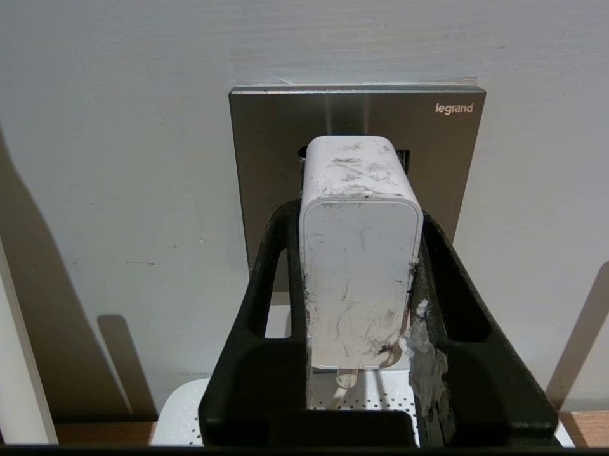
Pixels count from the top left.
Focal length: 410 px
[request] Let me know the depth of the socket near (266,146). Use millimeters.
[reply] 150mm
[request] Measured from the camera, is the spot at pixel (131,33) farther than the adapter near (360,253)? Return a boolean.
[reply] true
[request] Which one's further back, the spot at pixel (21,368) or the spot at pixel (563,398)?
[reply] the spot at pixel (563,398)
